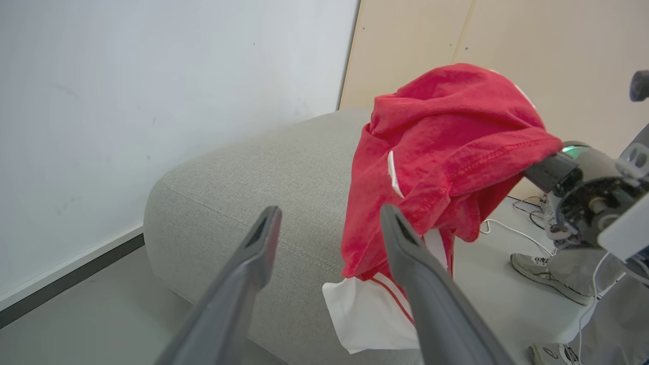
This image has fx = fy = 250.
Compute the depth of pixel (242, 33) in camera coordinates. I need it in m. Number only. 0.761
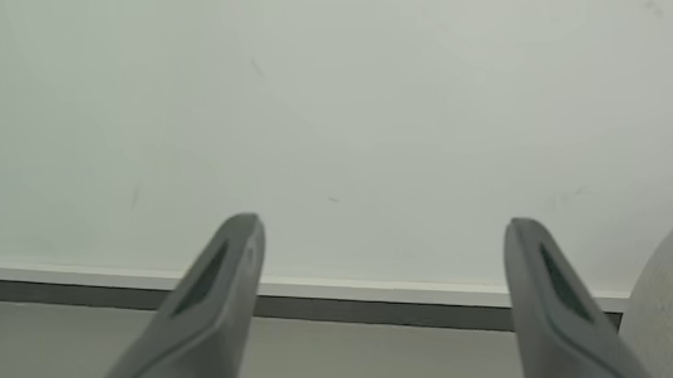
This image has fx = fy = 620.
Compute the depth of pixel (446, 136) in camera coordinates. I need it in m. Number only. 0.716
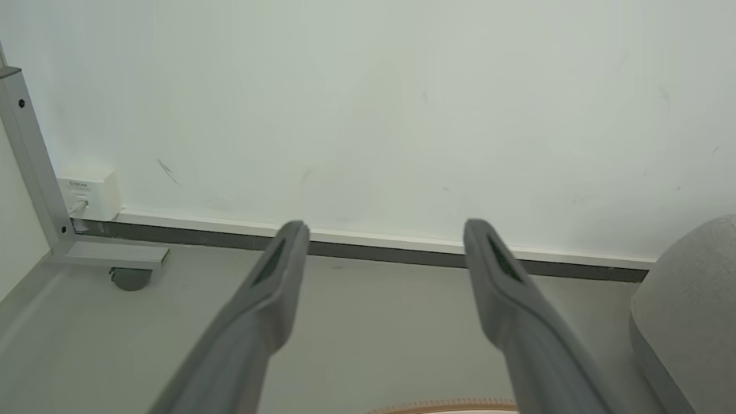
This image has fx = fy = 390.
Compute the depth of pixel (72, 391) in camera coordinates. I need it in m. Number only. 0.557
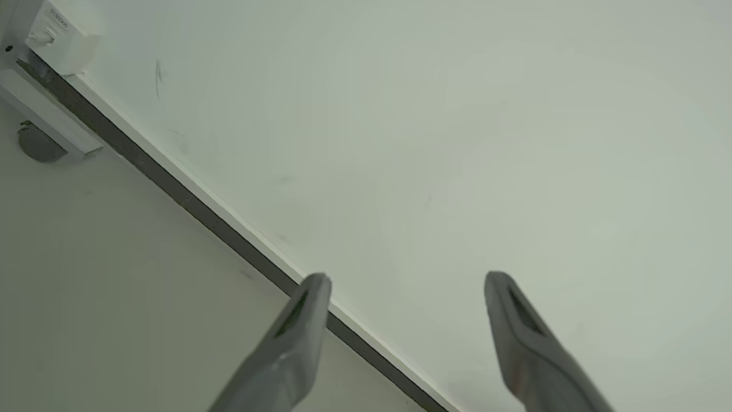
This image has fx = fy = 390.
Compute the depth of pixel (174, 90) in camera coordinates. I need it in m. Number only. 0.715
